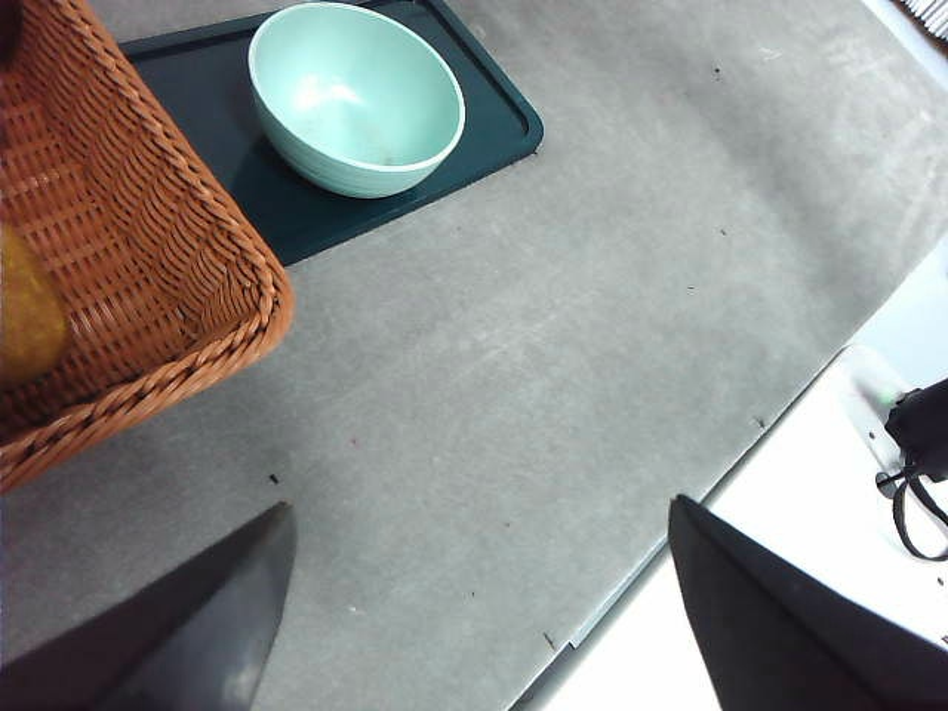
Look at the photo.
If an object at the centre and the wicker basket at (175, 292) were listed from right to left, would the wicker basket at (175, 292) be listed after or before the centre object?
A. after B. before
A

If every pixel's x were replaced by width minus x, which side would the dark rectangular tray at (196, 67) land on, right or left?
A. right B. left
A

